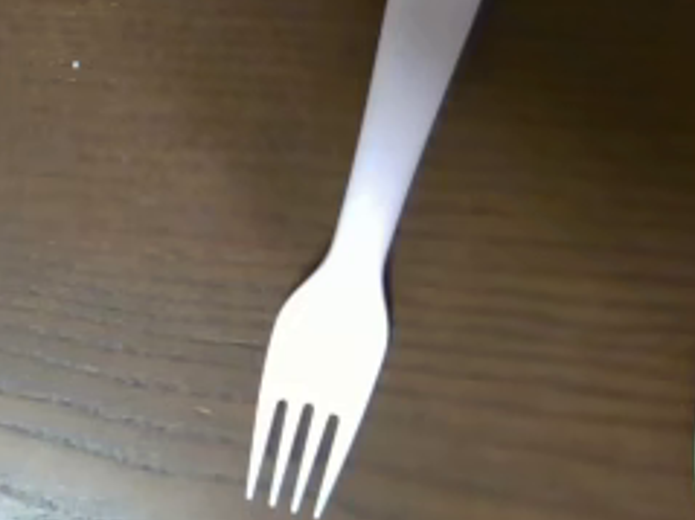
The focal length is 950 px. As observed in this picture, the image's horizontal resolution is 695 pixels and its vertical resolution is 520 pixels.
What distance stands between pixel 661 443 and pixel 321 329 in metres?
0.079

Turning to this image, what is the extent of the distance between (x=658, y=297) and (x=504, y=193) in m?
0.041

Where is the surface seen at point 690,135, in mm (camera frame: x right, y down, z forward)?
(71, -26, 229)

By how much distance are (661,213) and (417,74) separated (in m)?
0.061

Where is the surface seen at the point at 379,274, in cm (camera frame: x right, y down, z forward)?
(0.6, 0.4, 22.2)

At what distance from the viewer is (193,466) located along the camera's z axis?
222mm

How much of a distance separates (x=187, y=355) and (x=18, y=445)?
47mm

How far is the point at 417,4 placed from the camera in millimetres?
222

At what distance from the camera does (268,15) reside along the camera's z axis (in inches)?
8.69

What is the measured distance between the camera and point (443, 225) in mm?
225

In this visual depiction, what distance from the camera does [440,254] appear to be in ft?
0.740

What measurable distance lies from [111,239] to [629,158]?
0.116m

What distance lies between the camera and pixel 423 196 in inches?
8.85

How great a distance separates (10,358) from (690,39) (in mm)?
167

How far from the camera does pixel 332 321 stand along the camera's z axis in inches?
8.74

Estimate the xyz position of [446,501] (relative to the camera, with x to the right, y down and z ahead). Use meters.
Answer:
(0.022, 0.056, 0.227)

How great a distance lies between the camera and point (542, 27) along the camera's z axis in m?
0.226

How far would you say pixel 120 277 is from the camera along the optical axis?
21.9 centimetres
